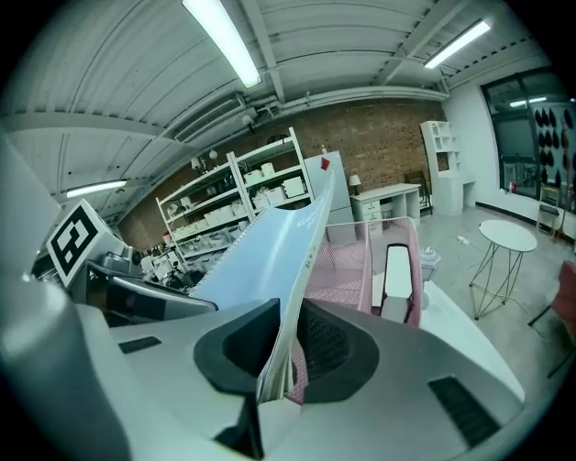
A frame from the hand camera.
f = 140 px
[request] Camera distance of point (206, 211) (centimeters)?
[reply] about 279.0 cm
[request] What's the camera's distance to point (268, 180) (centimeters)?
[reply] about 214.8 cm
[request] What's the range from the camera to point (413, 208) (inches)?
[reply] about 78.0 in
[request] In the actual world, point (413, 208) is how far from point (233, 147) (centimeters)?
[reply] about 358.6 cm
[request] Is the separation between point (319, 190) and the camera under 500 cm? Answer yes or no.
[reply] yes
